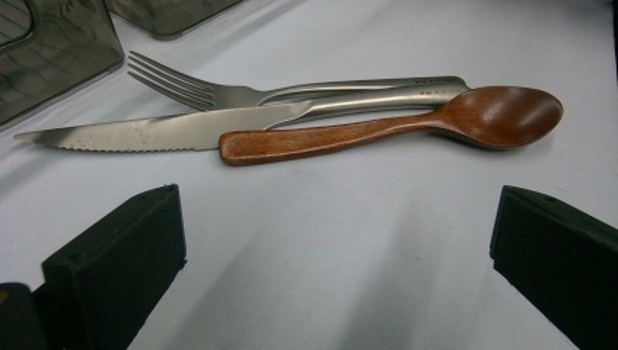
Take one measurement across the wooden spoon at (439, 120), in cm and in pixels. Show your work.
Real size ≈ 17.6 cm
Edges: (226, 133), (561, 114)
Apparent size = √((561 - 226)² + (133 - 114)²) = 336 px
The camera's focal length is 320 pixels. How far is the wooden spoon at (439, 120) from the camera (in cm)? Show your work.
Distance = focal length × real size / apparent size = 320 × 17.6 / 336 = 16.8 cm
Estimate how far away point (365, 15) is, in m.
0.246
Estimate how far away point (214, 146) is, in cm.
14.8
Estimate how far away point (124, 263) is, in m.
0.061
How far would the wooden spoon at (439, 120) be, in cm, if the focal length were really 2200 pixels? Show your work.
Distance = focal length × real size / apparent size = 2200 × 17.6 / 336 = 115.2 cm
